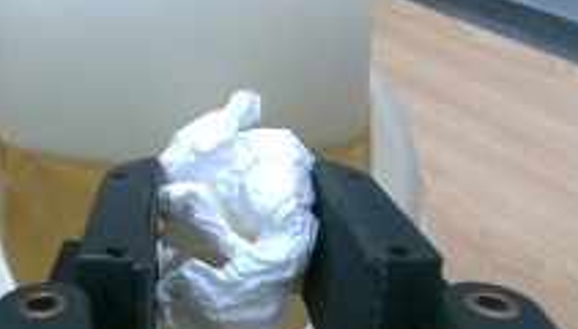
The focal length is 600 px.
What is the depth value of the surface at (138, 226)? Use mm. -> 78 millimetres.
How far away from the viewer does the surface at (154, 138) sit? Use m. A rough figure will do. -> Around 0.13 metres.
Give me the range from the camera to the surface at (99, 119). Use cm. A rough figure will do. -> Depth: 13 centimetres.
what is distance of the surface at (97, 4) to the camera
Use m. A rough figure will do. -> I'd say 0.12 metres.
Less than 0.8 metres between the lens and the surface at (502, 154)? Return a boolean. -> true
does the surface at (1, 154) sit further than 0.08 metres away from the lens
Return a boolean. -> true
